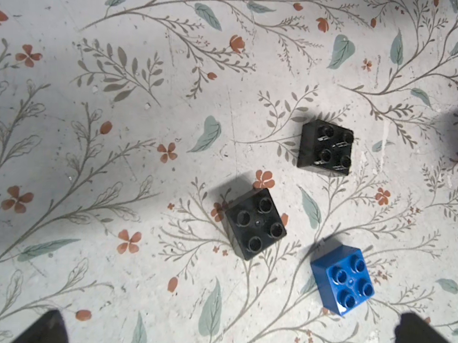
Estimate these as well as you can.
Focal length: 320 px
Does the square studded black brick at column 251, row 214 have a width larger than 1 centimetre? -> Yes.
